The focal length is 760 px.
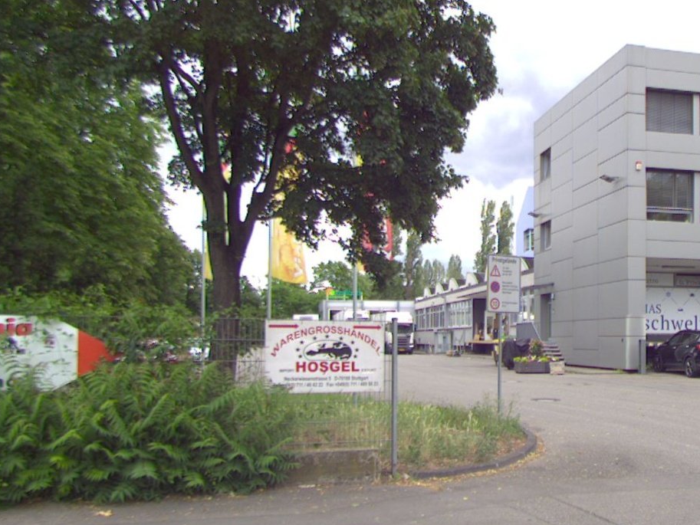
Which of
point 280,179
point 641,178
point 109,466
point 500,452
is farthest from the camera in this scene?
point 641,178

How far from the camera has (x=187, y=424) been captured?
7.01 metres

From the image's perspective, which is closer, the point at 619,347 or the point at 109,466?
the point at 109,466

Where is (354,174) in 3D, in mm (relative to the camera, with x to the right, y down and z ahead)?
(89, -1040, 9651)

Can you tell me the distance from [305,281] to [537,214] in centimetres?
2222

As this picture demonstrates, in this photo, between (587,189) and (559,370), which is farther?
(587,189)

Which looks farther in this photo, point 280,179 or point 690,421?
point 690,421

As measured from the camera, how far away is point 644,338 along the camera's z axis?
90.5 feet

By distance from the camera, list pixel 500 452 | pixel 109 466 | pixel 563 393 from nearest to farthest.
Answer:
pixel 109 466 < pixel 500 452 < pixel 563 393

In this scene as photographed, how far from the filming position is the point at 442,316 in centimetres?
7370

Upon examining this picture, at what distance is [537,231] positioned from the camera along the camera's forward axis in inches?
1555

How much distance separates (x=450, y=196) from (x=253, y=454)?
372cm

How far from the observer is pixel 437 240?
38.5 ft

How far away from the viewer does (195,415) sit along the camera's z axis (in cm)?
718

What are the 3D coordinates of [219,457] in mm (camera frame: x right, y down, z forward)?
(-1187, 1752, 7309)

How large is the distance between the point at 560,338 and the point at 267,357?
30089 mm

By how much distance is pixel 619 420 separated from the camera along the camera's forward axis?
1388 centimetres

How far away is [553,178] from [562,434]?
27.1 metres

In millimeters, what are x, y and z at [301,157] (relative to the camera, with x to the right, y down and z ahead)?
(-584, -1308, 10350)

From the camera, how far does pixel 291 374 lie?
25.5 feet

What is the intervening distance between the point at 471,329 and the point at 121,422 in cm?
5605

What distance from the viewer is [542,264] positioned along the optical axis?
38707mm

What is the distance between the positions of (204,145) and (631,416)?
9.74 metres
